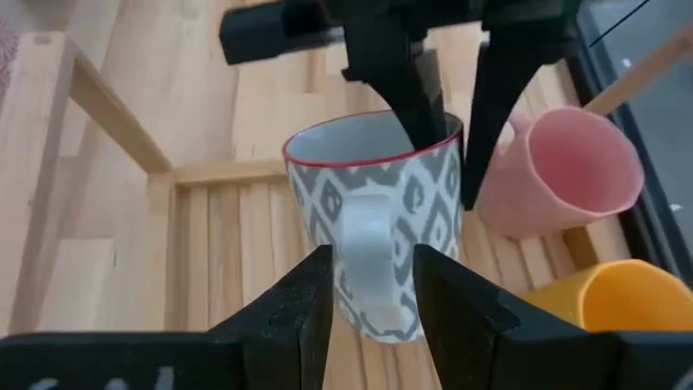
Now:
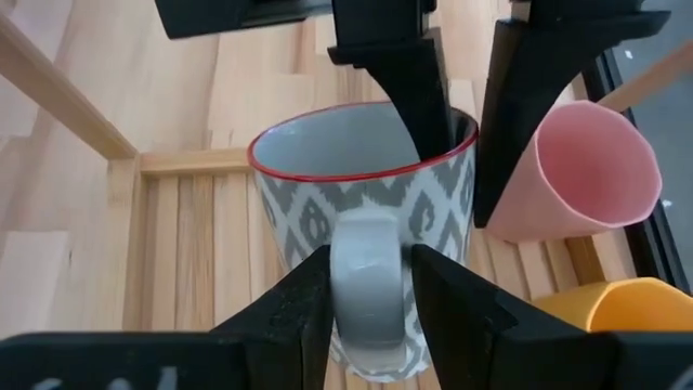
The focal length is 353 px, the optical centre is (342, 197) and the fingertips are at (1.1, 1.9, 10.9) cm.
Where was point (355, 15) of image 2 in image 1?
[361, 44]
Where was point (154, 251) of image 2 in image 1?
[188, 256]
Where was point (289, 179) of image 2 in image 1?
[313, 165]
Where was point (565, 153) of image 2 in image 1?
[556, 154]
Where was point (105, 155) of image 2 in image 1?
[145, 169]
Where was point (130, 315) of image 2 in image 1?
[169, 314]
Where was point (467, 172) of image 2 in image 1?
[451, 161]
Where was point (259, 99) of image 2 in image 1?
[277, 116]
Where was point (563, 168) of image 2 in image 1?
[555, 167]
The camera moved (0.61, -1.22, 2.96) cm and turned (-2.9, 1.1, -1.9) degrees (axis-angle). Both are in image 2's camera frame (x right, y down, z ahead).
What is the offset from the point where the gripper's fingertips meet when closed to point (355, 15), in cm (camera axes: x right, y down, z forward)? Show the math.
Same point in image 1: (361, 44)
Lens distortion: small
With the camera's turn undone = (361, 44) rotated by (2.9, -1.1, 1.9) degrees = (360, 23)
Shift in y = 23 - 15 = 8 px, too small to triangulate
Estimated depth ≈ 9.7 cm
Right of the camera = (x - centre x) * depth / focal length = (355 - 342) * 9.7 / 353 = 0.4 cm
Down from the camera = (y - centre y) * depth / focal length = (15 - 197) * 9.7 / 353 = -5.0 cm
Offset = (right, down, depth) - fingertips = (0.4, -5.0, 9.7) - (1.1, 1.9, 10.9) = (-0.7, -6.9, -1.2) cm
Between the fingers? no
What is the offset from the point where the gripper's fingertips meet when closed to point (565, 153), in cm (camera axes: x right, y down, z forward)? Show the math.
Same point in image 1: (556, 154)
Lens distortion: small
With the camera's turn undone = (556, 154) rotated by (2.9, -1.1, 1.9) degrees = (550, 143)
Shift in x = 550 - 565 = -15 px
Pixels from centre = 550 - 342 = 208 px
Depth = (focal length * move right - pixels from centre * move ahead) / shift = (353 * 0.61 - 208 * 2.96) / (-15) = (215.33 - 615.68) / (-15) = -400.35 / (-15) = 26.7 cm
Right of the camera ≈ 17.1 cm
Down from the camera ≈ -3.4 cm
Offset = (right, down, depth) - fingertips = (17.1, -3.4, 26.7) - (1.1, 1.9, 10.9) = (16.0, -5.3, 15.8) cm
Between the fingers? no
